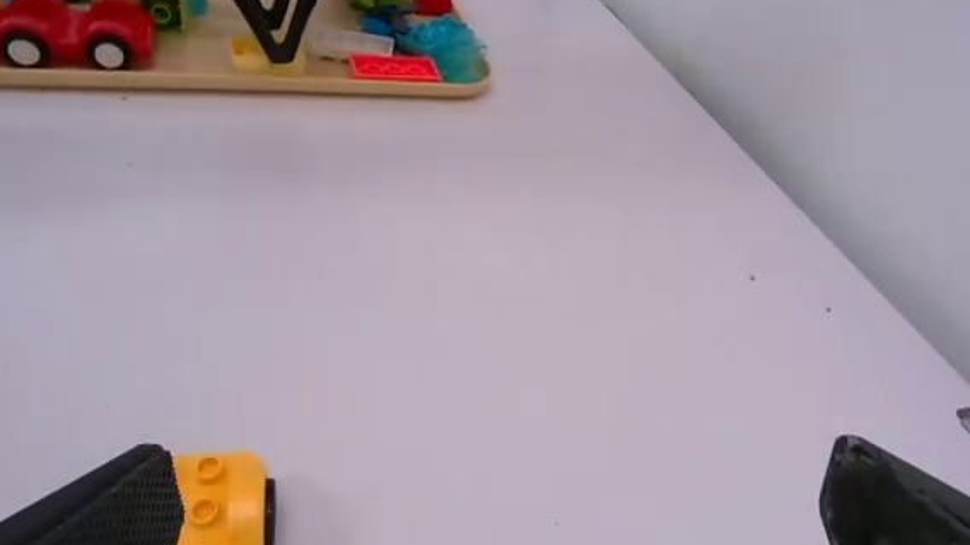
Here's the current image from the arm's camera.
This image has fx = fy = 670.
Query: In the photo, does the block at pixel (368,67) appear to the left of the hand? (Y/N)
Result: Y
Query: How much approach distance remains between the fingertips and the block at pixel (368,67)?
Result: ~17.0 inches
